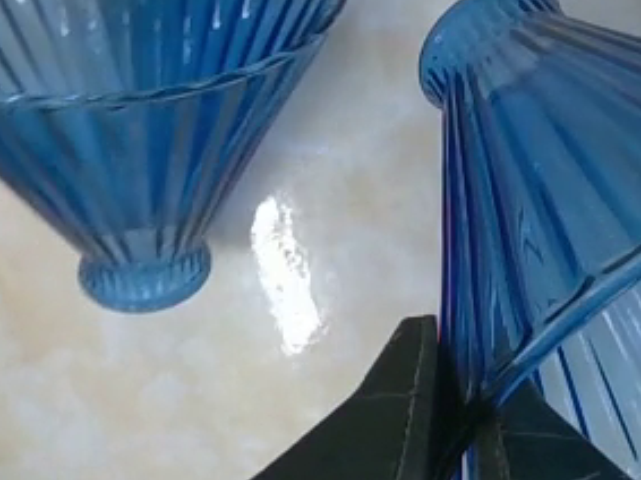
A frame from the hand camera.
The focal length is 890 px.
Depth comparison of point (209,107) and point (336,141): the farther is point (336,141).
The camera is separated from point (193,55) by 22 cm.
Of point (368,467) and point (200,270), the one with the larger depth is point (200,270).
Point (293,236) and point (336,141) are 3 cm apart.
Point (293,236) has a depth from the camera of 23 cm.
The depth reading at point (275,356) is 24 cm.
